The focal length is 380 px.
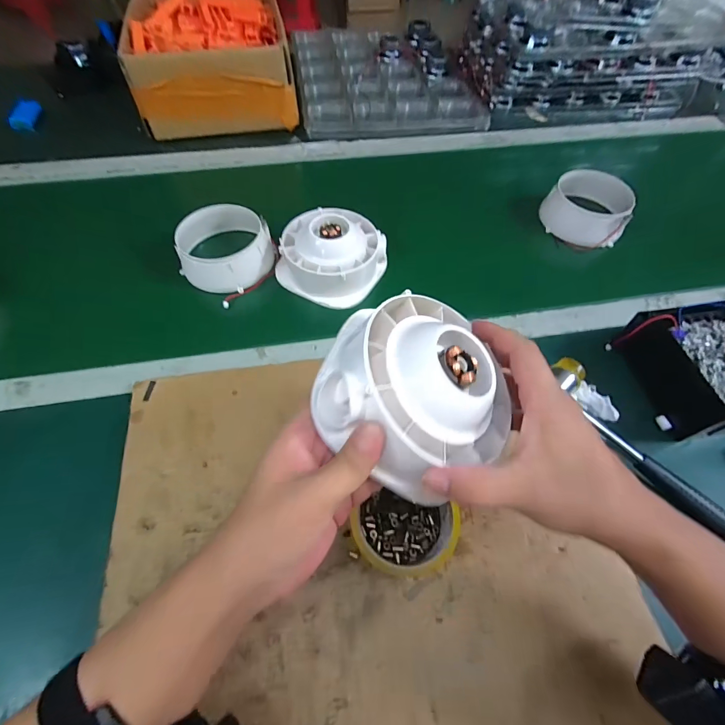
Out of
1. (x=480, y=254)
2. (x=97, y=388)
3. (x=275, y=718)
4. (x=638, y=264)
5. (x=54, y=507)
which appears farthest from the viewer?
(x=638, y=264)

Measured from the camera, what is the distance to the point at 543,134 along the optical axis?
0.74 metres

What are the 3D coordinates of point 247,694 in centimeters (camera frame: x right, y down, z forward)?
(-8.7, 25.0, 28.6)

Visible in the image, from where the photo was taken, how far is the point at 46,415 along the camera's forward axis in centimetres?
42.7

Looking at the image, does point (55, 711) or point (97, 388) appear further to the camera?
point (97, 388)

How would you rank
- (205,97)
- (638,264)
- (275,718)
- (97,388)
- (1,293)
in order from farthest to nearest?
(638,264) > (205,97) > (1,293) > (97,388) > (275,718)

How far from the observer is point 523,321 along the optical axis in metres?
0.50

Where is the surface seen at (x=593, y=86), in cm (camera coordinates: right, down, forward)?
(48.5, -58.1, 79.7)

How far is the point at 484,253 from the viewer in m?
0.91

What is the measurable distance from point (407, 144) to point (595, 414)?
603 mm

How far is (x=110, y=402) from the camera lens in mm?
444

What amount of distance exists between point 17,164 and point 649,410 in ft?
3.48

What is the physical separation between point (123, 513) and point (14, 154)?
2.427ft

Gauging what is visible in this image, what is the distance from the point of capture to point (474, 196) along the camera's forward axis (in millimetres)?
845

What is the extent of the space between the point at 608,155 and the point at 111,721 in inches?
48.55

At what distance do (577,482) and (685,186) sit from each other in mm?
1042

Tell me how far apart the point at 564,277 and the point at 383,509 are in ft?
3.21

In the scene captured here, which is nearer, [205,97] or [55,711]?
[55,711]

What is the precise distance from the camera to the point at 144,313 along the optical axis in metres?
0.71

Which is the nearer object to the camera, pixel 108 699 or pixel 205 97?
pixel 108 699

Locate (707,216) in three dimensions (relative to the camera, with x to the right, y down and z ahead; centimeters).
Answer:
(80.6, -34.0, 88.5)

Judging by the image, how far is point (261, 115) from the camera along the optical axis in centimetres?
69.9

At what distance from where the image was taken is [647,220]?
3.145 feet
